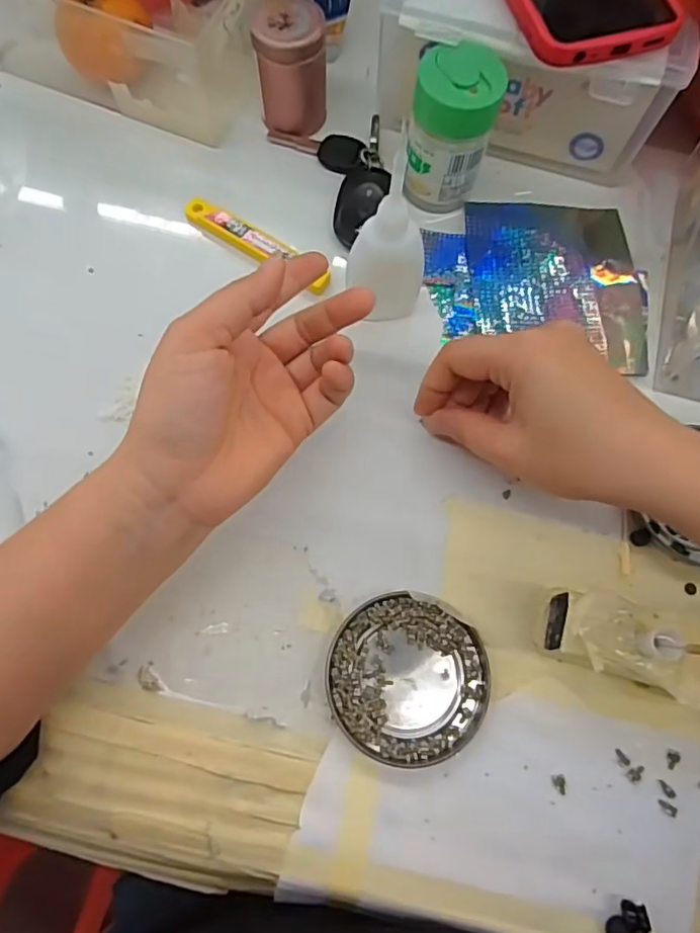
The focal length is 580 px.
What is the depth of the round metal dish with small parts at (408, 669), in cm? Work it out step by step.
Endpoints: (408, 591), (408, 768)
Real size ≈ 8.8 cm
Size in pixels = 768 - 591 = 177 px
Distance from the camera = focal length * real size / size in pixels = 580 * 8.8 / 177 = 28.8 cm
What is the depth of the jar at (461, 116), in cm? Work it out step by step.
Endpoints: (469, 41), (435, 213)
Real size ≈ 10.5 cm
Size in pixels = sqrt((469 - 435)^2 + (213 - 41)^2) = 175 px
Distance from the camera = focal length * real size / size in pixels = 580 * 10.5 / 175 = 34.8 cm
